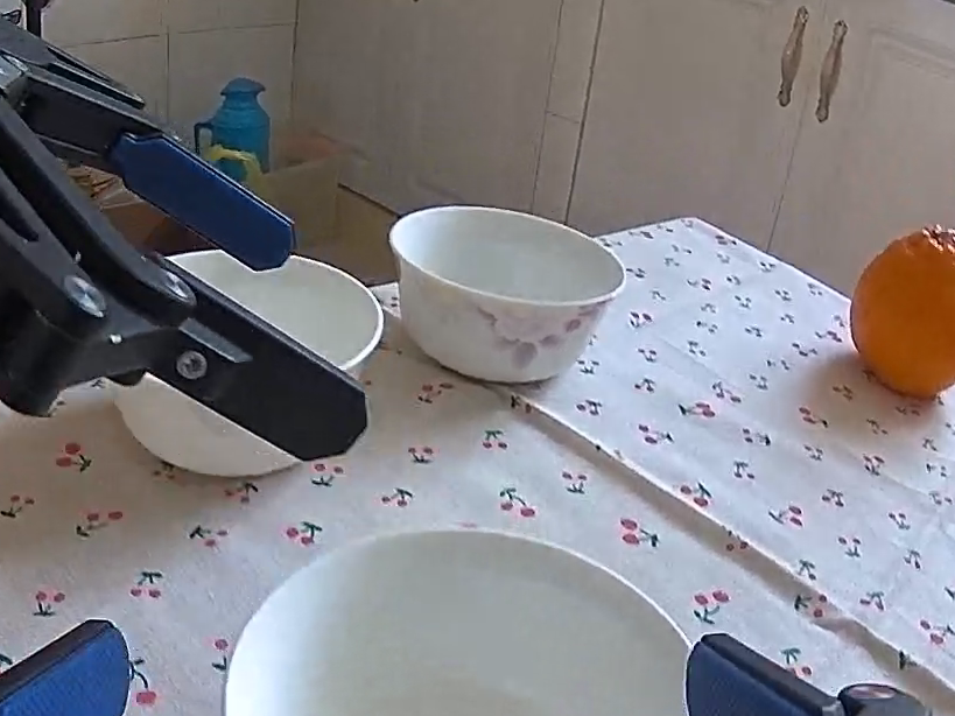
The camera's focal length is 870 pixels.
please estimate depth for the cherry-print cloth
That's 0.375 m.

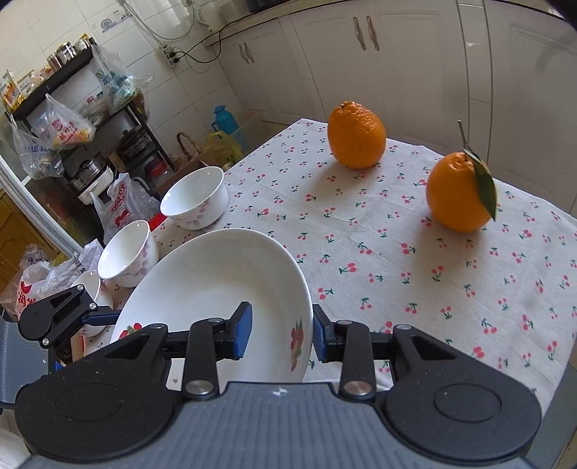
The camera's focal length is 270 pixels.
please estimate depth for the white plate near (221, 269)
That's 0.199 m.

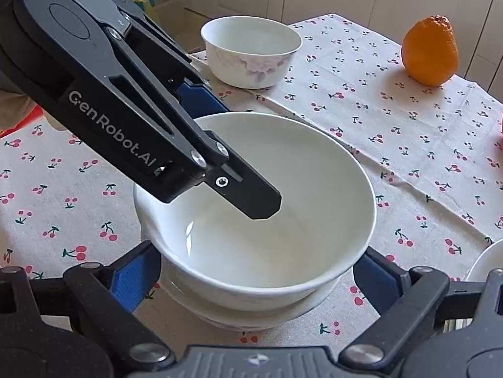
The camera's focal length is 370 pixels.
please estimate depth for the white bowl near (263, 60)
That's 0.344 m.

